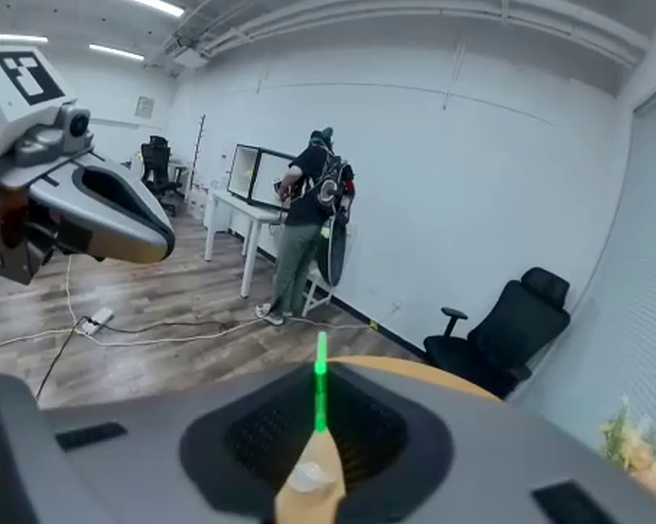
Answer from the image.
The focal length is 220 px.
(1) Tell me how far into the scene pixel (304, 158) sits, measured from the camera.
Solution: 1.339 meters
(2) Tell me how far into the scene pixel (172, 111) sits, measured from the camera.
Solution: 4.401 meters
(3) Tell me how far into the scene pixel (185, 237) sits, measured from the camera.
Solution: 2.523 meters
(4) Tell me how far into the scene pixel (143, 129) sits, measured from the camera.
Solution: 3.800 meters
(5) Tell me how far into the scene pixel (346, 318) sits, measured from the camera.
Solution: 2.101 meters
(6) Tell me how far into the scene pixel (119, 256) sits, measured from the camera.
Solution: 0.110 meters
